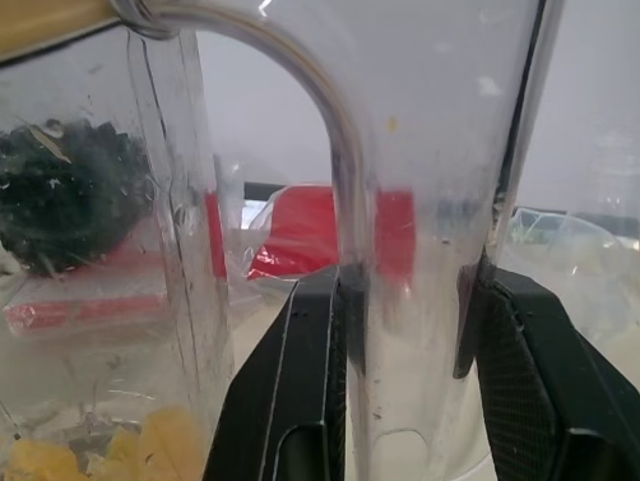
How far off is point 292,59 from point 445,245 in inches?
1.40

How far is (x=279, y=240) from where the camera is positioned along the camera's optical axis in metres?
0.457

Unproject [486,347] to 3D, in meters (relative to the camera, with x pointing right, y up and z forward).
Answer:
(0.028, -0.018, 0.084)

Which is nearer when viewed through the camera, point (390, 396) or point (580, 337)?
point (580, 337)

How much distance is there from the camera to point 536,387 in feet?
0.205

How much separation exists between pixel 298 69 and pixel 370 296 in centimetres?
3.7

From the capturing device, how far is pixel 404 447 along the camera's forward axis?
0.105 m

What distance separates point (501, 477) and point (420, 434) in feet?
0.097

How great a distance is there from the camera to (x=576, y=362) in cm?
6.4

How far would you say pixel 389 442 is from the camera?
104 millimetres

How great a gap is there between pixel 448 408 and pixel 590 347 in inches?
1.63

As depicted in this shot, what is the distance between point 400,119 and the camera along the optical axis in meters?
0.071

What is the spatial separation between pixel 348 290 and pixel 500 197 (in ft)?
0.095

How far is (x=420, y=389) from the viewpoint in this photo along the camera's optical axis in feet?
0.313

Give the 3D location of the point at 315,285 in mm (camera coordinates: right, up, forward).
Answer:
(-1, -7, 85)

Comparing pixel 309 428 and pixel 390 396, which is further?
pixel 390 396

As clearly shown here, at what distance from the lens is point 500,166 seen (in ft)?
0.246

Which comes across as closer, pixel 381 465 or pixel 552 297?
pixel 552 297

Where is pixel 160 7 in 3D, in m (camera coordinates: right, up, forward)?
(-0.021, 0.031, 0.067)

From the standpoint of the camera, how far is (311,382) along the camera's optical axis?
64 millimetres
